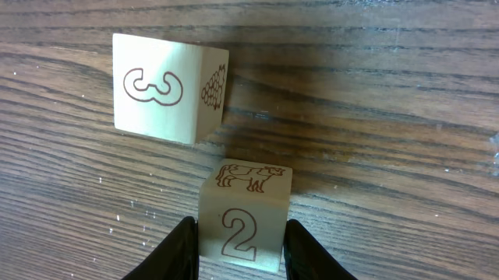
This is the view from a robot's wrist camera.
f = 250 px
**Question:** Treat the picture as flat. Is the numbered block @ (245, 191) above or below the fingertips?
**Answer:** The numbered block @ (245, 191) appears above the fingertips in the picture.

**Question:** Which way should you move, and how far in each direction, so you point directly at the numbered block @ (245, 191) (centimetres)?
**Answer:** The offset is 0.0 cm left and 1.9 cm up.

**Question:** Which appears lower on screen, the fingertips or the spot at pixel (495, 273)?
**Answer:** In the camera image, the spot at pixel (495, 273) appears lower than the fingertips.

